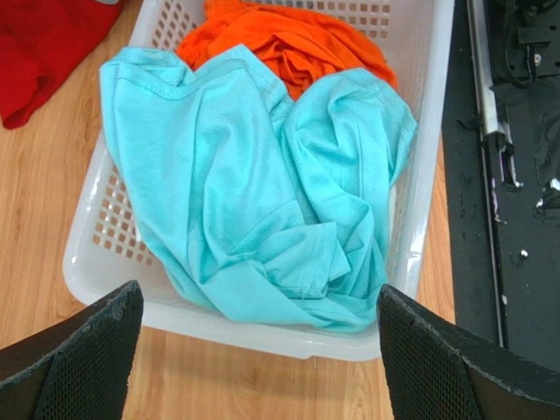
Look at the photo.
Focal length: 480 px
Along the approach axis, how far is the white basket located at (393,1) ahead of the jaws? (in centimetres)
approx. 37.1 centimetres
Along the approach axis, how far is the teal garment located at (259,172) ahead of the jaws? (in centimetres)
approx. 18.8 centimetres
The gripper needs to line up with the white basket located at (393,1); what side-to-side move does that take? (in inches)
right by 4.7 inches
